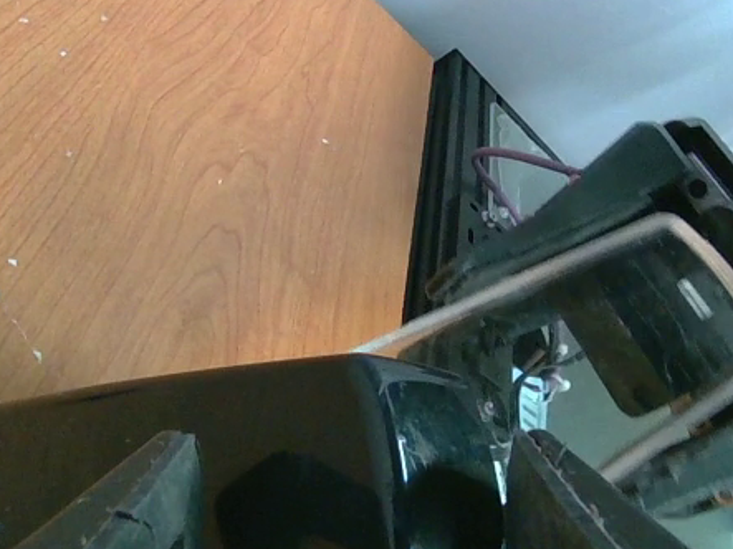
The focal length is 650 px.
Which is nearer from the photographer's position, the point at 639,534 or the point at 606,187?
the point at 639,534

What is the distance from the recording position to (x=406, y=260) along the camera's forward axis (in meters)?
0.462

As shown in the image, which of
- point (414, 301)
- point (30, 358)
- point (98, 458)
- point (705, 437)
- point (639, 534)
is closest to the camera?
point (639, 534)

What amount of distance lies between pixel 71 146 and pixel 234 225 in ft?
0.308

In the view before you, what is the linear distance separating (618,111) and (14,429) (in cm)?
70.1

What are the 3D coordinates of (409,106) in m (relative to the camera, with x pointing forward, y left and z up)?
(0.559, -0.037, 0.147)

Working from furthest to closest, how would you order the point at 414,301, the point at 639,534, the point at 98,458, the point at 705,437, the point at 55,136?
1. the point at 414,301
2. the point at 55,136
3. the point at 705,437
4. the point at 98,458
5. the point at 639,534

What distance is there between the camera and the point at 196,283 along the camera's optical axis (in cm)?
32.3

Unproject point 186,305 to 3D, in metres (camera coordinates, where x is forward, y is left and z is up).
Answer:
(0.314, 0.088, -0.015)

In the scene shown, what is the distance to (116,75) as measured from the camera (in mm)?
335

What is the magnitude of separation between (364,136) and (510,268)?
0.345 meters

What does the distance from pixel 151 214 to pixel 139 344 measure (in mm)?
69

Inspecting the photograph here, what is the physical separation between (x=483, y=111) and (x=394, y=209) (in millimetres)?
240

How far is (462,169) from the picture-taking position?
0.570 metres

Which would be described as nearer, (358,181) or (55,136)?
(55,136)

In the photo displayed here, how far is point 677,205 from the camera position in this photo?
18.2cm

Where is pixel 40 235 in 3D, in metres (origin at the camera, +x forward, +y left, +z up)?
(0.272, 0.140, 0.017)

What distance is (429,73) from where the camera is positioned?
2.010 feet

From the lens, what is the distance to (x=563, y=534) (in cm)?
7.5

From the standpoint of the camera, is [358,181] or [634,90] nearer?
[358,181]

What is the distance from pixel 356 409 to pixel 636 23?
657mm

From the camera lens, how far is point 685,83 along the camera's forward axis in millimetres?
672

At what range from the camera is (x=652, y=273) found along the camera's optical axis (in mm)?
167
